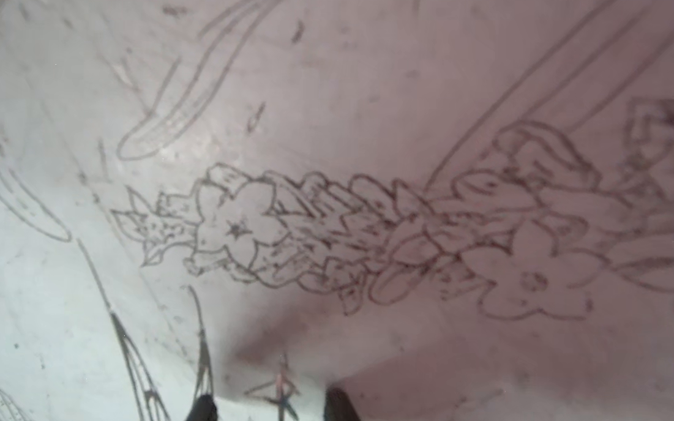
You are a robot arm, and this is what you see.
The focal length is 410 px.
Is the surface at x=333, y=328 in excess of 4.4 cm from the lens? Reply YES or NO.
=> YES
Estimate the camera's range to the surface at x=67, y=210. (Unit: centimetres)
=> Close to 7.8 cm.
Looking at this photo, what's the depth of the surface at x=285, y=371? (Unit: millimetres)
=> I'd estimate 96 mm.
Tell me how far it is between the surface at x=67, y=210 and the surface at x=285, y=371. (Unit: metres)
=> Around 0.058 m.
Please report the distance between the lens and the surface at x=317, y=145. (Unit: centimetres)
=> I'd estimate 6.8 cm.
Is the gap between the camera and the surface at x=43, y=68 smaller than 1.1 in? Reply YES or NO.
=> NO
